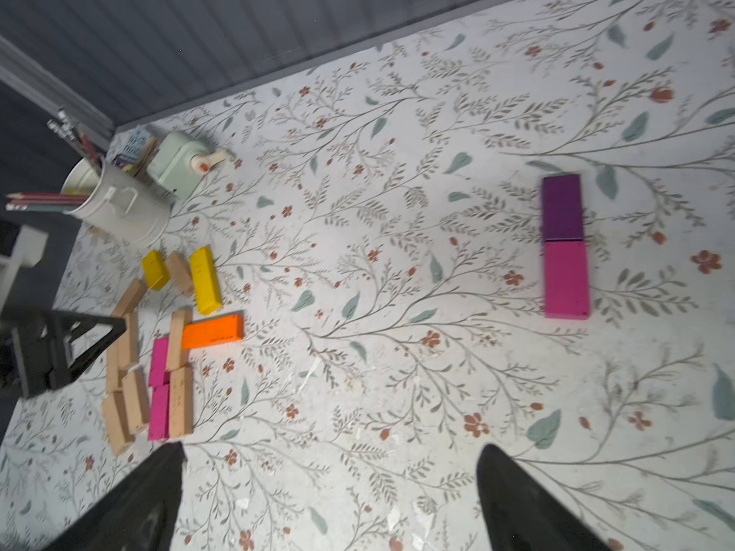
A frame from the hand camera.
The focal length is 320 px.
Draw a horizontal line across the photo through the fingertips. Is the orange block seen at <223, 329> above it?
Yes.
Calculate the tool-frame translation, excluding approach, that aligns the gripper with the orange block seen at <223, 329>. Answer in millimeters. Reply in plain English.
The alignment correction needed for the orange block seen at <223, 329> in the gripper's frame is 137 millimeters left and 143 millimeters down.
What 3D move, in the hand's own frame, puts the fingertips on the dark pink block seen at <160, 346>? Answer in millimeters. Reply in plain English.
In the end effector's frame, the offset from the fingertips to the dark pink block seen at <160, 346> is 238 millimeters left, 184 millimeters down and 292 millimeters forward.
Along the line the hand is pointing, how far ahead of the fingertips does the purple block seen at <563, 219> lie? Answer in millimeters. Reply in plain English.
Depth-wise, along the approach, the purple block seen at <563, 219> lies in front of the fingers by 211 millimeters.
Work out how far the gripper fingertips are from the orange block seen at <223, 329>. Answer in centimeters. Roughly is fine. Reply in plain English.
The orange block seen at <223, 329> sits 33 centimeters from the gripper's fingertips.
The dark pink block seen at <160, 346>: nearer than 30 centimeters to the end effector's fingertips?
No.
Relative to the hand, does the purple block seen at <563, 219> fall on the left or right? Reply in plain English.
Horizontally, the purple block seen at <563, 219> is offset from the gripper to the right.
